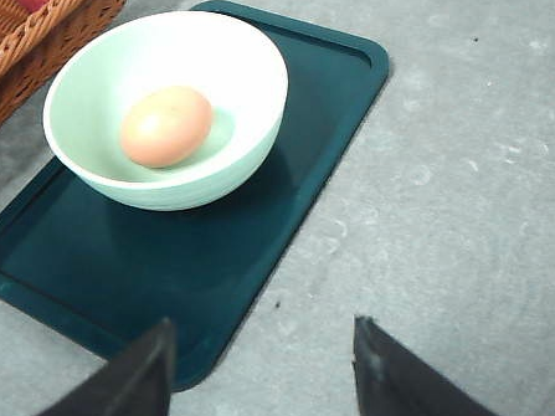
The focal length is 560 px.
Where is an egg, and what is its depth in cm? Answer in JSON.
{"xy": [165, 127], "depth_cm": 32.6}
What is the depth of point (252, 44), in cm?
32.7
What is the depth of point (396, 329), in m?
0.28
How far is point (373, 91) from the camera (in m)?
0.37
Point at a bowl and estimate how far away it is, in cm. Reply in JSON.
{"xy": [215, 56], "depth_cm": 34.5}
